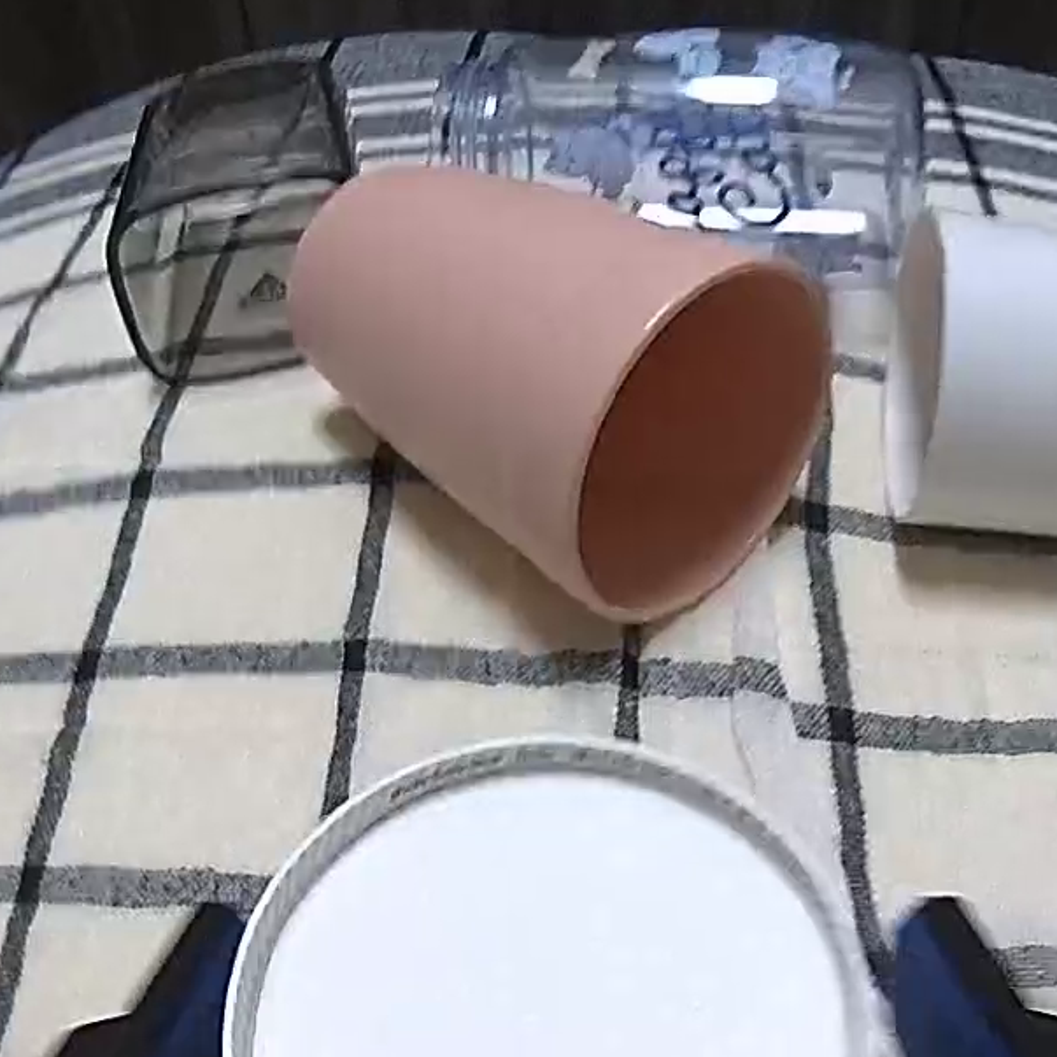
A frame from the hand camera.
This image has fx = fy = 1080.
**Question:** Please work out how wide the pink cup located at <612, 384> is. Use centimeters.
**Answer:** Close to 6.5 centimeters.

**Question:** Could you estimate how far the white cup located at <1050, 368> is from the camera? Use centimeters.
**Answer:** It's about 18.5 centimeters away.

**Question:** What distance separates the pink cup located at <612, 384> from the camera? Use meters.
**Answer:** The depth is 0.166 meters.

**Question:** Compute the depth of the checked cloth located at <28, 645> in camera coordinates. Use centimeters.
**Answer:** Maybe 22.1 centimeters.

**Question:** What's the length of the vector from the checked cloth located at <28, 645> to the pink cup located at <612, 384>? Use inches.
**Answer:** ~5.7 inches

